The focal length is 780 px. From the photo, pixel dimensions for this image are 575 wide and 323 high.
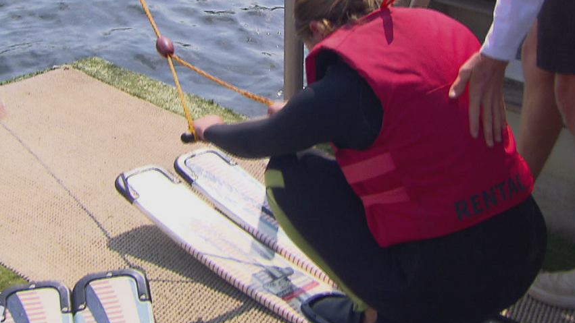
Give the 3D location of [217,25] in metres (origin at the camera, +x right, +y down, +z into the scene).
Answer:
(-0.59, -1.16, 6.66)

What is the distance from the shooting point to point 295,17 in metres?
2.07

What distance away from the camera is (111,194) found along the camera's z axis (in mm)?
3252

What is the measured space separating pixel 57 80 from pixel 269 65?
6.17 ft

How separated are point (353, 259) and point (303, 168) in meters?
0.29

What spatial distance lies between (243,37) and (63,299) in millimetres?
4303

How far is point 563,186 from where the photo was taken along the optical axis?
9.55 feet

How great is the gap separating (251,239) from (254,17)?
14.0 ft

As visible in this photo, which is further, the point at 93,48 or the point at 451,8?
the point at 93,48

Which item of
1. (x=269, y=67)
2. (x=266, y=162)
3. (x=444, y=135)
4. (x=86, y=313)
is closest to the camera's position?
(x=444, y=135)

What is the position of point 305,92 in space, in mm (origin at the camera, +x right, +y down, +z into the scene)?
(44, -167, 1897)

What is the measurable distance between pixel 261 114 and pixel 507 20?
9.90 feet

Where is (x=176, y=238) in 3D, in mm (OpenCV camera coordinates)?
(-394, 273, 2773)

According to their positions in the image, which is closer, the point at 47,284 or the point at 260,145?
the point at 260,145

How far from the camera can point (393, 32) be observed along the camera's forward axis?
1897mm

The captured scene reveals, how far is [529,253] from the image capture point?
79.9 inches

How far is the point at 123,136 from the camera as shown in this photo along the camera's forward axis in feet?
12.4

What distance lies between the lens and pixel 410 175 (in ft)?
6.24

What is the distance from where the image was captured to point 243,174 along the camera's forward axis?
3226 millimetres

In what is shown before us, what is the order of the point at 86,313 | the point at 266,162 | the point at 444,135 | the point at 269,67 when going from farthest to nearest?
the point at 269,67 > the point at 266,162 > the point at 86,313 > the point at 444,135

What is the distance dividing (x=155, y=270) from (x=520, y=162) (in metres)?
1.33

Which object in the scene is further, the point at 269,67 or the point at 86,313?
the point at 269,67

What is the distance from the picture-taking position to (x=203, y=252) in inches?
107
